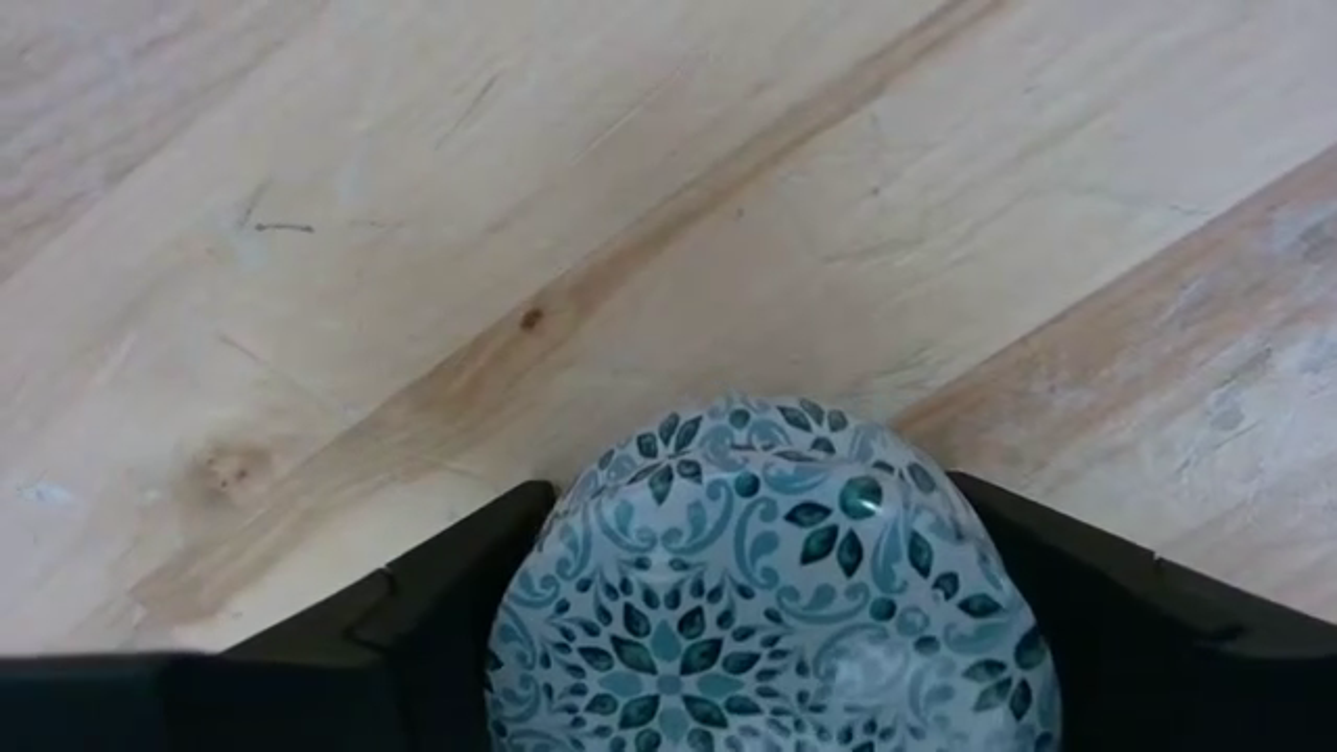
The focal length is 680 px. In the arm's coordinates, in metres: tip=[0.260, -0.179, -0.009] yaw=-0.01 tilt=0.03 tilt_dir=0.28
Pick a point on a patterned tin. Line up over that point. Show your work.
Patterned tin: pixel (763, 608)
Spot straight below the gripper: (736, 501)
Gap right in the picture ~ -0.001 m
Gap up in the picture ~ 0.007 m (measured in the arm's xy plane; from this camera angle, the point appears below the landing spot)
Picture right, in the arm's axes = (cos(yaw), sin(yaw)) = (cos(-0.01), sin(-0.01)) = (1.000, -0.010)
Picture up, in the arm's axes = (-sin(yaw), cos(yaw)) = (0.010, 1.000)
Move = gap right * picture right + gap up * picture up = -0.001 * (1.000, -0.010) + 0.007 * (0.010, 1.000) = (-0.001, 0.007) m
Target = tip + move = (0.260, -0.179) + (-0.001, 0.007) = (0.259, -0.172) m
Distance to move = sqrt((-0.001)**2 + 0.007**2) = 0.007 m
Lined up to begin with (within 0.02 m)? 0.007 < 0.02, so yes
